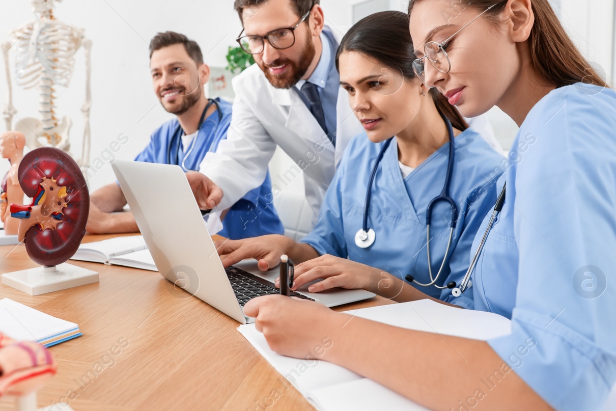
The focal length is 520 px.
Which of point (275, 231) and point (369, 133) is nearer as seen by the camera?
point (369, 133)

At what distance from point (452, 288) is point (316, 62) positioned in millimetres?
1069

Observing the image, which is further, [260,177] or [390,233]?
[260,177]

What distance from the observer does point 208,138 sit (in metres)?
2.44

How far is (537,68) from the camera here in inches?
33.0

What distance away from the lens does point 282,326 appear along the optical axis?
71 centimetres

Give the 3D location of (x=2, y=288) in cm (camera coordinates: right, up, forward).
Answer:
(-64, -17, 106)

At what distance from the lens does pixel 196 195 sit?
157cm

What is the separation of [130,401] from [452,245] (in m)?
0.87

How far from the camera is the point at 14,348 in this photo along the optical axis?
1.31 ft

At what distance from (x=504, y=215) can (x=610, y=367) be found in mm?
346

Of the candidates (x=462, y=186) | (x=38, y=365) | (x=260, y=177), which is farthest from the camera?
(x=260, y=177)

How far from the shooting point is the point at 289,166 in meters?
4.82

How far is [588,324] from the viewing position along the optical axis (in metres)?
0.52

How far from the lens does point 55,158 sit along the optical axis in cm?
107

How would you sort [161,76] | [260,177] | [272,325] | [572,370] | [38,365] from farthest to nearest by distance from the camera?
[161,76]
[260,177]
[272,325]
[572,370]
[38,365]

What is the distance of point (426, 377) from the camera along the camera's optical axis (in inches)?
22.9

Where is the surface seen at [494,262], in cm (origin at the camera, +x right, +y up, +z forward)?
(30, -9, 86)

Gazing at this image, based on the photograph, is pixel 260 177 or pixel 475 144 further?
pixel 260 177

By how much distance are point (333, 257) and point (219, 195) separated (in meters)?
0.66

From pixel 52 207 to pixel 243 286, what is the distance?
44cm

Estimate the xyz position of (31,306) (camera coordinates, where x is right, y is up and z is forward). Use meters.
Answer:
(-0.50, -0.18, 0.92)

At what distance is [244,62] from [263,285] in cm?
365
